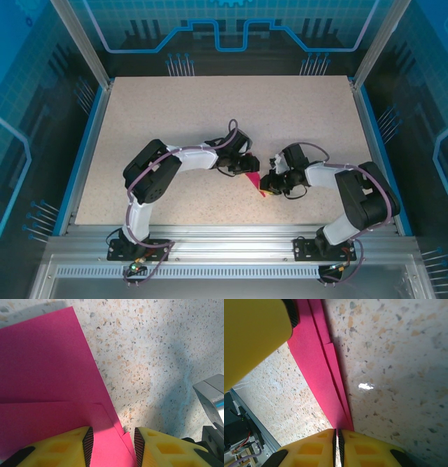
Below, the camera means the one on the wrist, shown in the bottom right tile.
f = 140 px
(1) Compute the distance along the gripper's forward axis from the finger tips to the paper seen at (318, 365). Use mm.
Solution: Approximately 9 mm.
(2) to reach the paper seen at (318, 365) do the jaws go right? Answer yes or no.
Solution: No.
